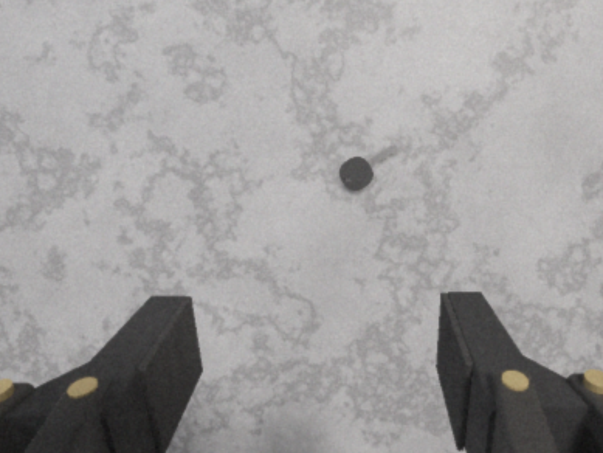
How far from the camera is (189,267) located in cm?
31.7

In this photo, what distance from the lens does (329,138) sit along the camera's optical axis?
29.2 centimetres

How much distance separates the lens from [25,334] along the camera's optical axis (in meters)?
0.34

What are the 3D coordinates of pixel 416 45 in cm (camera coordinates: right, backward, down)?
(7.7, -27.6, -12.0)

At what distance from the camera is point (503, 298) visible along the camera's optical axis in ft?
0.95

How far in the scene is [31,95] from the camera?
316 millimetres

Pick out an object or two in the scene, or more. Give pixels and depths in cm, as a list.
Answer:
- key (361, 169): 28.8 cm

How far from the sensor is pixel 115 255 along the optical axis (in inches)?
12.74

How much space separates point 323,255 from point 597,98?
0.696 feet

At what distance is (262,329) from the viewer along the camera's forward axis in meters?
0.32

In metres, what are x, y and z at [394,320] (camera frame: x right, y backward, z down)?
(0.066, -0.303, 0.065)

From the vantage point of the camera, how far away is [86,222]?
12.72 inches
